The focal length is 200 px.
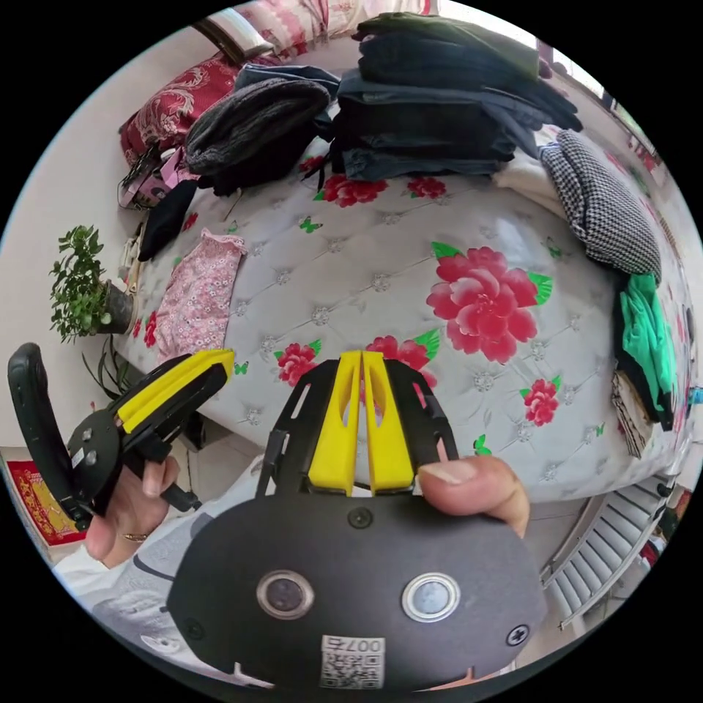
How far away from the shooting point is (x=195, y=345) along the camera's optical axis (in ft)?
1.245

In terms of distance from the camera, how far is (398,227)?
377 millimetres

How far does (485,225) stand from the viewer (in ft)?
1.103

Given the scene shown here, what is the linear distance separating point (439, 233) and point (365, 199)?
7.72 inches

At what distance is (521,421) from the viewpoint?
298mm

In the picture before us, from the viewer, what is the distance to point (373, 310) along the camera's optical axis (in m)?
0.374

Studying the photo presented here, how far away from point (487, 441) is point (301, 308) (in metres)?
0.444

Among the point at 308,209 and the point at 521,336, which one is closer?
the point at 521,336

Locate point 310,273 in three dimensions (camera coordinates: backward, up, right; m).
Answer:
(-0.411, 0.180, -0.089)

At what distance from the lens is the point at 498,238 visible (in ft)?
1.077

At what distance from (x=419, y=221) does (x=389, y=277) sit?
0.507ft

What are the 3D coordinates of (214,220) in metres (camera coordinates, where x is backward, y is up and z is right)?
(-0.521, 0.476, -0.479)

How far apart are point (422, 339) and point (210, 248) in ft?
1.890

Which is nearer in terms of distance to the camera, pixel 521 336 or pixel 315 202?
pixel 521 336

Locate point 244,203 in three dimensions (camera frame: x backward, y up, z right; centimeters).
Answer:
(-49.6, 50.0, -35.1)

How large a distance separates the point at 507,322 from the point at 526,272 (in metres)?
0.131

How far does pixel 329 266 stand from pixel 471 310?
0.292 m

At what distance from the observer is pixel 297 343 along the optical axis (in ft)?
1.323

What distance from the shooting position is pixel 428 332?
0.349 meters

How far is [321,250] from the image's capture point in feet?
1.350
